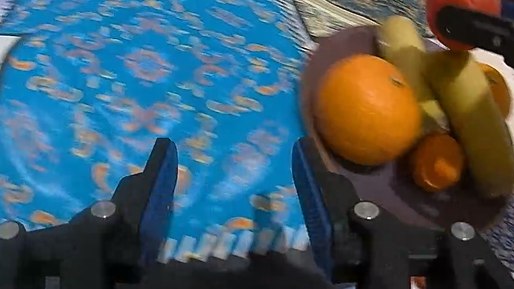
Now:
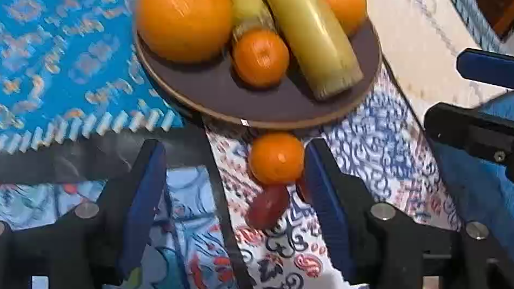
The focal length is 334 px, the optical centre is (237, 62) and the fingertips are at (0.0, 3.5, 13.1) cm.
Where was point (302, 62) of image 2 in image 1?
[475, 169]
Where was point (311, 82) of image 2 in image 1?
[479, 188]
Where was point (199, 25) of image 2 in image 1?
[398, 129]
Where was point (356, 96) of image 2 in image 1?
[504, 200]
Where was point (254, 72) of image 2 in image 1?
[440, 180]
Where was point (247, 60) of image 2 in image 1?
[433, 167]
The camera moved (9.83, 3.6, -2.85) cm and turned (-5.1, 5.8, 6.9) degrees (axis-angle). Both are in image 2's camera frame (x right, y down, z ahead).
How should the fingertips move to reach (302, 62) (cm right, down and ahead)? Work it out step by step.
Same point in image 1: (475, 169)
Lens distortion: too large to triangulate
Estimated depth ~ 21.5 cm
Right of the camera = (x - centre x) * depth / focal length = (302 - 237) * 21.5 / 334 = 4.2 cm
Down from the camera = (y - centre y) * depth / focal length = (62 - 62) * 21.5 / 334 = 0.0 cm
Offset = (right, down, depth) - fingertips = (4.2, 0.0, 21.5) - (0.0, 3.5, 13.1) = (4.2, -3.5, 8.4) cm
Between the fingers? no
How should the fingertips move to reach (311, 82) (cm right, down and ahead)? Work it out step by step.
Same point in image 1: (479, 188)
Lens distortion: too large to triangulate
Estimated depth ~ 21.4 cm
Right of the camera = (x - centre x) * depth / focal length = (311 - 237) * 21.4 / 334 = 4.7 cm
Down from the camera = (y - centre y) * depth / focal length = (82 - 62) * 21.4 / 334 = 1.3 cm
Offset = (right, down, depth) - fingertips = (4.7, 1.3, 21.4) - (0.0, 3.5, 13.1) = (4.7, -2.2, 8.3) cm
Between the fingers? no
